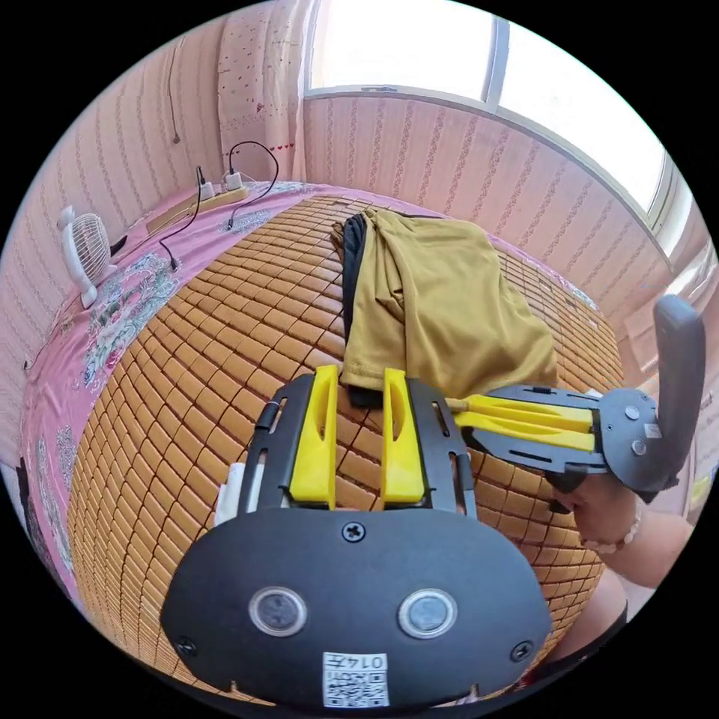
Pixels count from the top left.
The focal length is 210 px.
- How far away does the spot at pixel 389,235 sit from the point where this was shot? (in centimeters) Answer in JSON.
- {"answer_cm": 26.5}
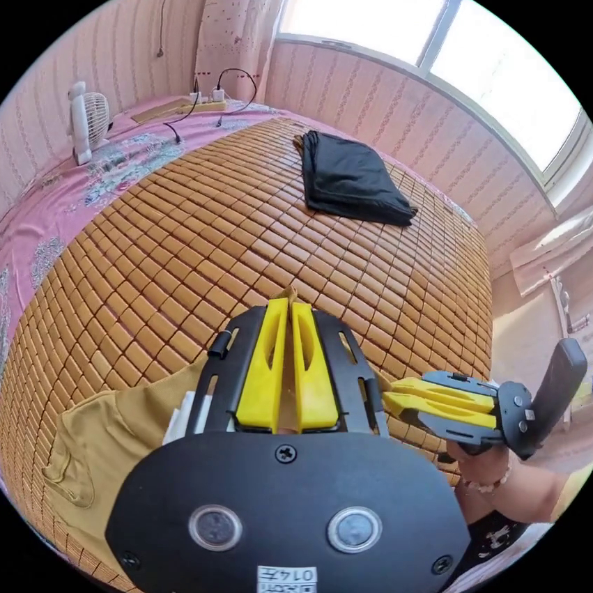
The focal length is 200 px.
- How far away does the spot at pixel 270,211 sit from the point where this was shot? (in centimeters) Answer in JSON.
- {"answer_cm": 33.5}
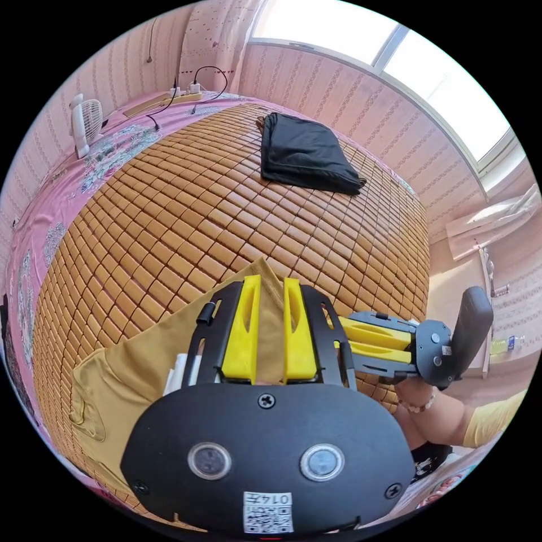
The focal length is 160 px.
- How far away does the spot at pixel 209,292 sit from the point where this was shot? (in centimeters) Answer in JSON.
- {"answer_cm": 21.9}
